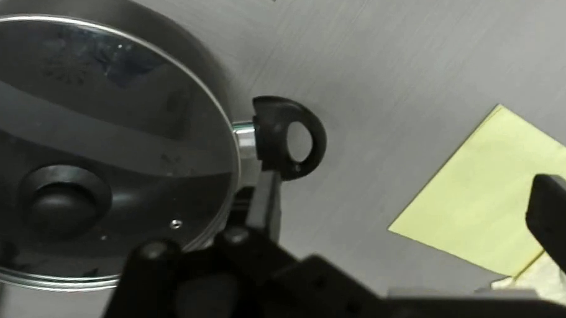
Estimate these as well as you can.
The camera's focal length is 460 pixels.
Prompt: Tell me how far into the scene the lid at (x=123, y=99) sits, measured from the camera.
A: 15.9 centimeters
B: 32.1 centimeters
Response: B

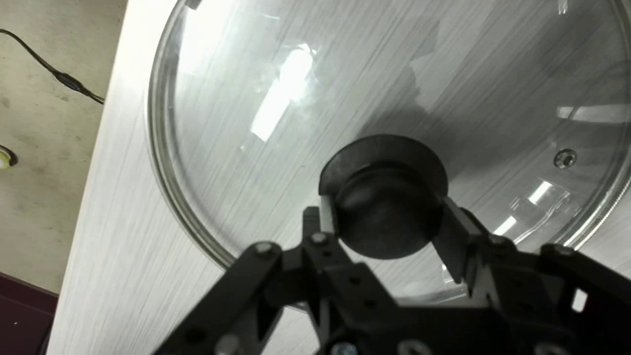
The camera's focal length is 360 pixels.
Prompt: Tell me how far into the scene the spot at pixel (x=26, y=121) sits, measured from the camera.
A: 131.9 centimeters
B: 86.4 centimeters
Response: A

